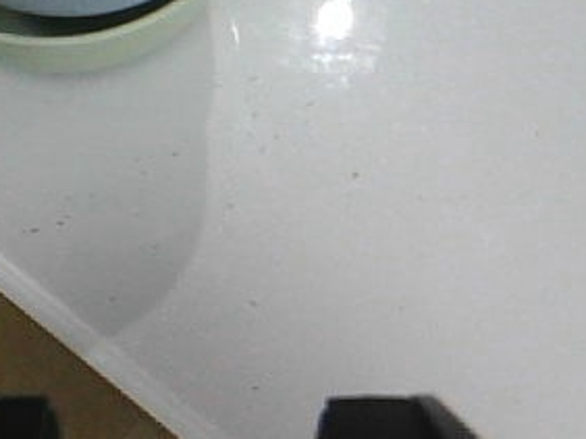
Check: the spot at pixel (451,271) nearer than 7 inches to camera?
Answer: No.
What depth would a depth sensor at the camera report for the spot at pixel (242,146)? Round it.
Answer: 15 inches.
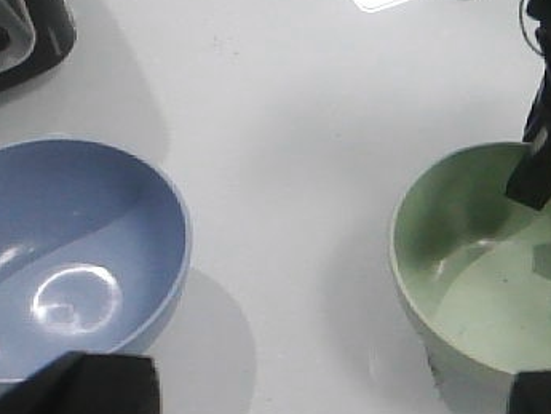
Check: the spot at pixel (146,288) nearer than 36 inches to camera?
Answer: Yes.
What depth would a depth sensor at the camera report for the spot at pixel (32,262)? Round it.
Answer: 17 inches.
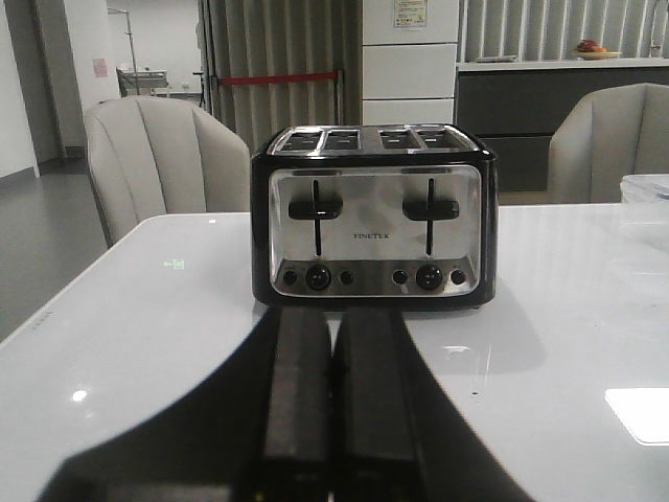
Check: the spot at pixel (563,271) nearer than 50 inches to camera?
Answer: Yes.
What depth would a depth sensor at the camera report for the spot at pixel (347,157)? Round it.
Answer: 20 inches.
